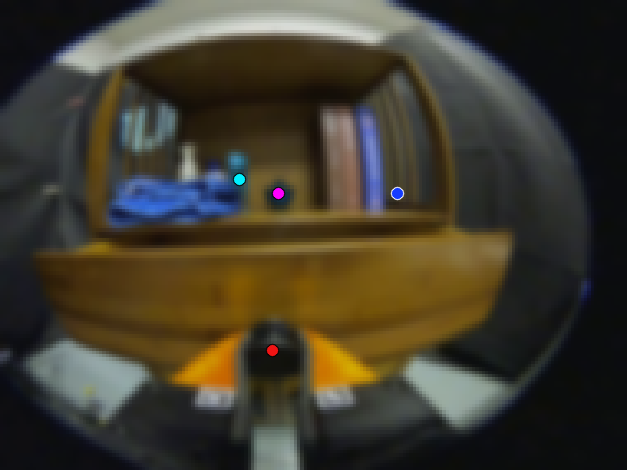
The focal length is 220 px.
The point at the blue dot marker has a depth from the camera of 0.426 metres.
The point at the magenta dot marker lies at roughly 0.464 metres from the camera.
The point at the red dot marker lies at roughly 0.103 metres from the camera.
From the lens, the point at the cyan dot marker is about 0.422 metres away.
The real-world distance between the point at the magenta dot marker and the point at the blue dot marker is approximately 0.253 metres.
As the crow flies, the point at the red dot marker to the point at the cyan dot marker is 0.402 metres.
